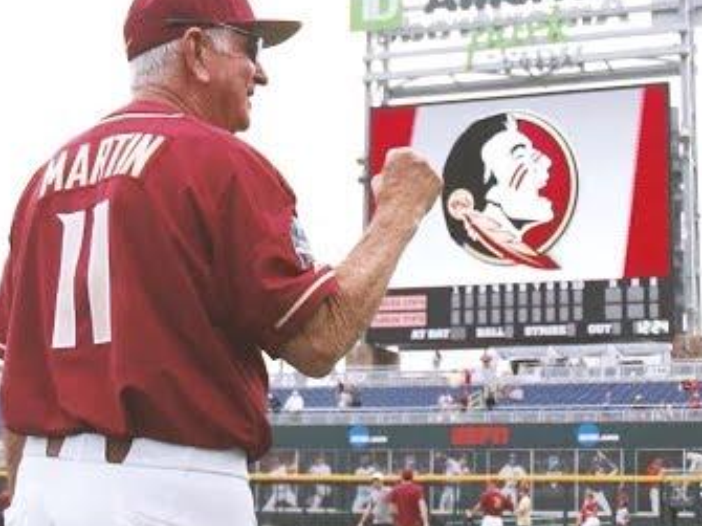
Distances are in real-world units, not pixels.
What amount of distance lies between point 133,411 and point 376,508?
17998 millimetres

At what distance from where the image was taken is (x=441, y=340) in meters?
33.1

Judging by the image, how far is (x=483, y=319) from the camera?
107 ft

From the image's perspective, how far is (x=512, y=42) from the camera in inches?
1421

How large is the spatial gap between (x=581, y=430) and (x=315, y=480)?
21.0ft

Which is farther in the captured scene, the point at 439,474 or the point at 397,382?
the point at 397,382

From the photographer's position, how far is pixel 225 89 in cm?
220

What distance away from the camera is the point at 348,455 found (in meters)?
31.5

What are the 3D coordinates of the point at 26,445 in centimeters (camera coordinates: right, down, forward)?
(-54, 30, 206)

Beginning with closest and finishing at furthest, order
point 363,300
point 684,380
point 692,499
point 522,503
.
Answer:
1. point 363,300
2. point 522,503
3. point 692,499
4. point 684,380

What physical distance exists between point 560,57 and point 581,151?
4202mm

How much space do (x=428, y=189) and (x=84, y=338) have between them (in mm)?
612

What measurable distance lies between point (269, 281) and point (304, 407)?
32.4 m

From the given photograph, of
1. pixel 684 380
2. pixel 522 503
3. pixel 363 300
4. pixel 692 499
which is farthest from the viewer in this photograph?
pixel 684 380

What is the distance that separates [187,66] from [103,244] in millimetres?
404

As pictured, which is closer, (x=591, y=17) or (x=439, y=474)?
(x=439, y=474)

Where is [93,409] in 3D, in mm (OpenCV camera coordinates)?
(-391, 222, 1889)

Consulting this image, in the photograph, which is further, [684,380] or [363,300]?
[684,380]

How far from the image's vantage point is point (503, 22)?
120 ft

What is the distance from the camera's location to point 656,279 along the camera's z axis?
31254mm

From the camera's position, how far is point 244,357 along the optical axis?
197cm

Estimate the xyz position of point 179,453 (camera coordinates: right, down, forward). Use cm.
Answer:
(-26, 29, 187)

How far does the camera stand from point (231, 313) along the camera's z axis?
6.29ft
